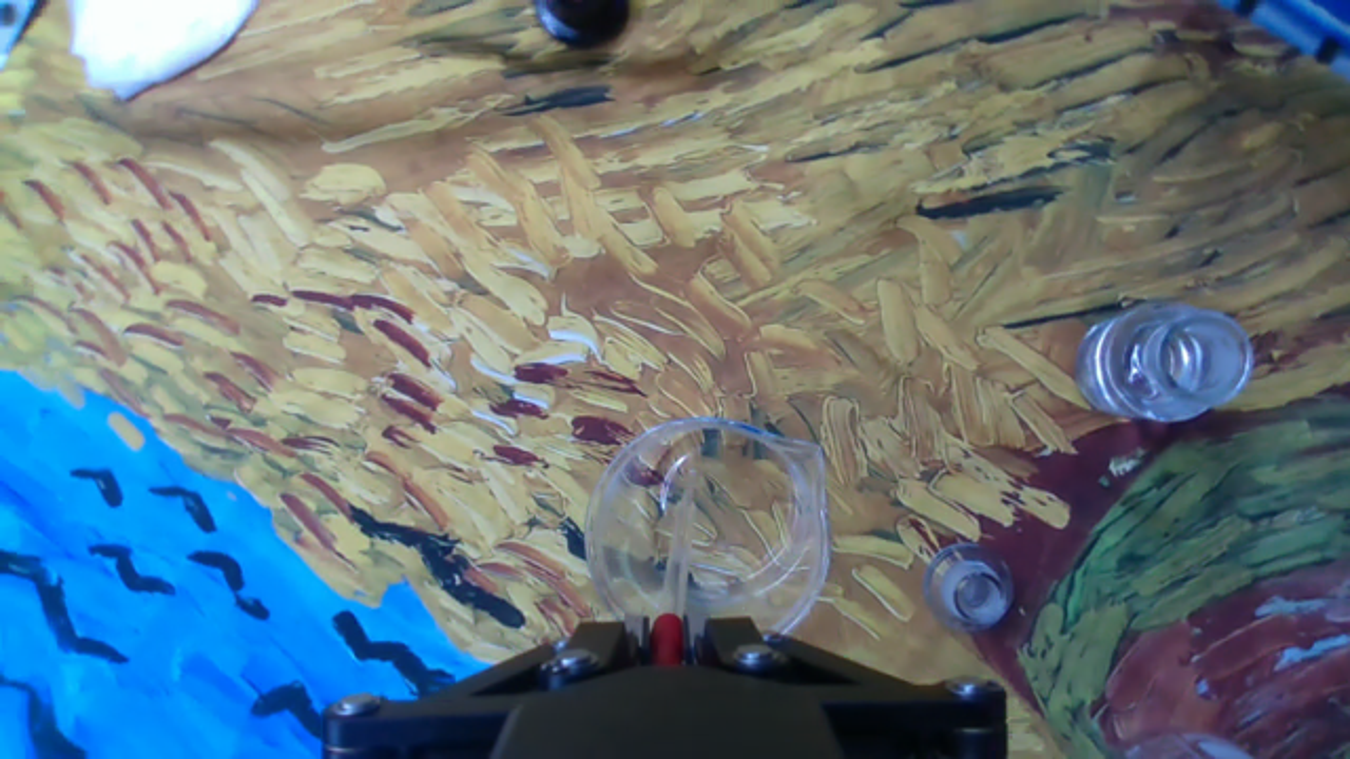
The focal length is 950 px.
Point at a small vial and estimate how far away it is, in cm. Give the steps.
Pixel: (1165, 357)
Edge pixels: (1078, 362), (1251, 362)
Apparent size = 1251 - 1078 = 173 px
Physical size ≈ 7.0 cm
Depth = focal length · physical size / apparent size = 950 · 7.0 / 173 = 38.4 cm
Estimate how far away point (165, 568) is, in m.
0.458
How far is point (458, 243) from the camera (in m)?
0.449
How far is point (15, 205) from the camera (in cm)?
46.9
